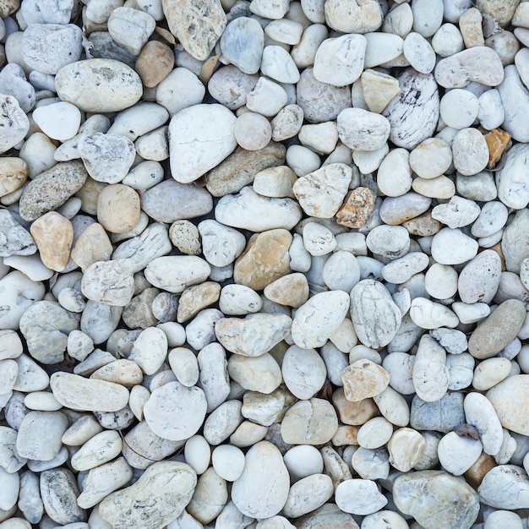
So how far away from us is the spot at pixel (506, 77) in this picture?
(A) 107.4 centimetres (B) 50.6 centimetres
(B)
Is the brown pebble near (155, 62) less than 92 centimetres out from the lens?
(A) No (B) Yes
(B)
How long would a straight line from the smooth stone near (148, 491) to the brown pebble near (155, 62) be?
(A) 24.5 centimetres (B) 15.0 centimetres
(A)
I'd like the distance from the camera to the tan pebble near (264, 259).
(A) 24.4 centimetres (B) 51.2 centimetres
(B)
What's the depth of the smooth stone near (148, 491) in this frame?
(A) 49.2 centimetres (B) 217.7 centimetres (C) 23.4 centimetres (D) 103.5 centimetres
(A)
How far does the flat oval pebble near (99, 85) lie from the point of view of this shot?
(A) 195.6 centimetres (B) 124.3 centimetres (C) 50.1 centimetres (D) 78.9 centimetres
(C)
